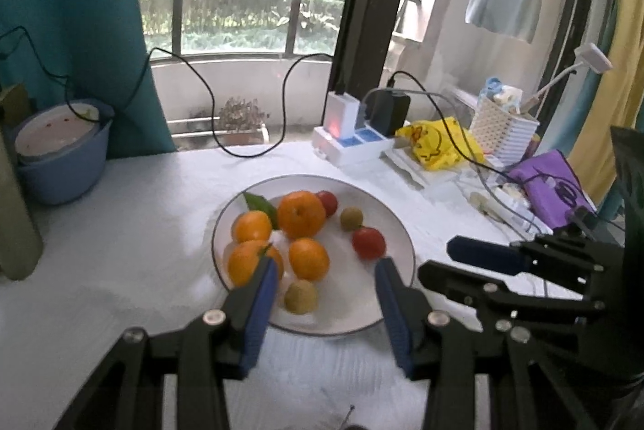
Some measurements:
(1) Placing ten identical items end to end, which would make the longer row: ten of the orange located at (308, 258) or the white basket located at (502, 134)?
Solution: the white basket
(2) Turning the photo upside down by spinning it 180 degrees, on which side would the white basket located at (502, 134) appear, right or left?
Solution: left
